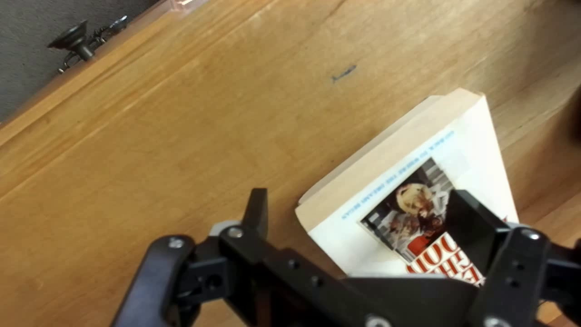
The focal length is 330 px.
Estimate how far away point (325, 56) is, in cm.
16.9
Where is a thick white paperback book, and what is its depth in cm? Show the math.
Location: (337, 242)
Opposite edges: (346, 273), (500, 153)
Size in pixels = √((500 − 346)² + (273 − 153)²) = 195 px
Physical size ≈ 10.3 cm
Distance from the camera = focal length × physical size / size in pixels = 330 × 10.3 / 195 = 17.4 cm
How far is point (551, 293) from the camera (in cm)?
11.4
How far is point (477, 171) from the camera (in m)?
0.174
